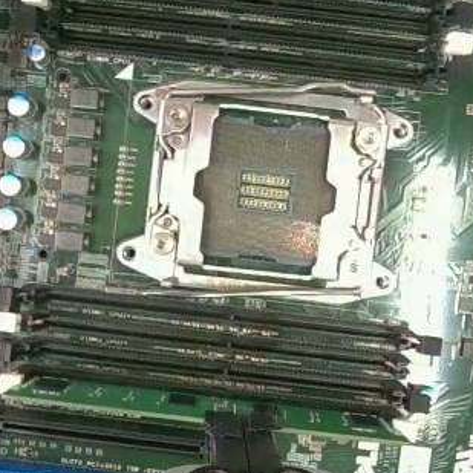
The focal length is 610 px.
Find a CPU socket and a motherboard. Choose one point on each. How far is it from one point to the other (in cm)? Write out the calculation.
CPU socket: pixel (264, 207), depth ≈ 22.1 cm
Motherboard: pixel (184, 181), depth ≈ 21.6 cm
Difference in the image plane ≈ 3.0 cm
Depth difference = 22.1 − 21.6 = 0.5 cm
Straight-line distance = √(difference in the image plane² + depth difference²) = √(3.0² + 0.5²) = 3.0 cm
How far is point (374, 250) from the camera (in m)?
0.222
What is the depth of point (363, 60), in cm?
21.9
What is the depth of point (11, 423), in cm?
22.1
